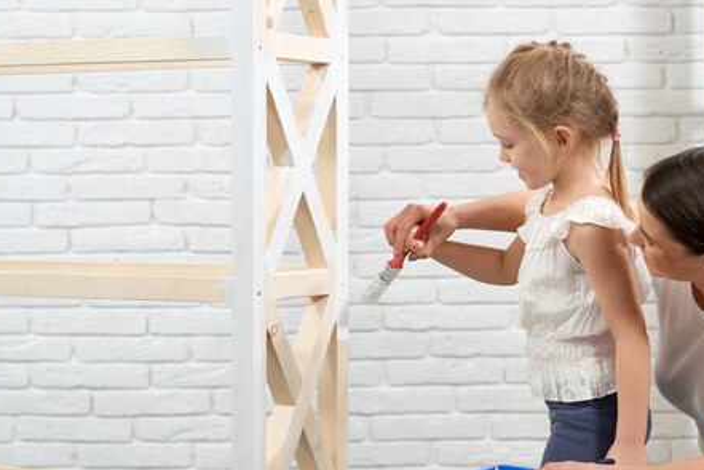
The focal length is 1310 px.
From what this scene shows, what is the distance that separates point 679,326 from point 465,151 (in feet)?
4.10

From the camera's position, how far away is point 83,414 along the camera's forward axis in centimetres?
346

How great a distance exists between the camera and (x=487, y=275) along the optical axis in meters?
2.49

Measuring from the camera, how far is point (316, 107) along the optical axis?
2.43 metres

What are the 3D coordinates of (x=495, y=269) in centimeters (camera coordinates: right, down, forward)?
(27, 7, 249)

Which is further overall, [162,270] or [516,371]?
[516,371]

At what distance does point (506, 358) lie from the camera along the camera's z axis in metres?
3.39

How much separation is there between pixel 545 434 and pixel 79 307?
1256 mm

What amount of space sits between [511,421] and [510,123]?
4.60 ft

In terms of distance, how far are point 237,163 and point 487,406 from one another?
57.1 inches

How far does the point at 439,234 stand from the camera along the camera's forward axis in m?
2.39

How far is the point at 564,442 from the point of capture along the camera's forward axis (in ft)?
7.07

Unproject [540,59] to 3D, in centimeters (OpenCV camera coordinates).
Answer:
(31, -29, 216)

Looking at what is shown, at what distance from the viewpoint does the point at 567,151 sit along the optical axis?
2.16 meters

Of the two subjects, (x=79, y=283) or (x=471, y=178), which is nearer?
(x=79, y=283)

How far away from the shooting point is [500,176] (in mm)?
3368

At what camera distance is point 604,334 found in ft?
7.13

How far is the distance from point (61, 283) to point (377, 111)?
1.23 metres

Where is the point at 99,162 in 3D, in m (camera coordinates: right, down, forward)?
(-0.65, -0.19, 3.42)

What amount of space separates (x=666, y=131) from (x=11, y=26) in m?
1.71
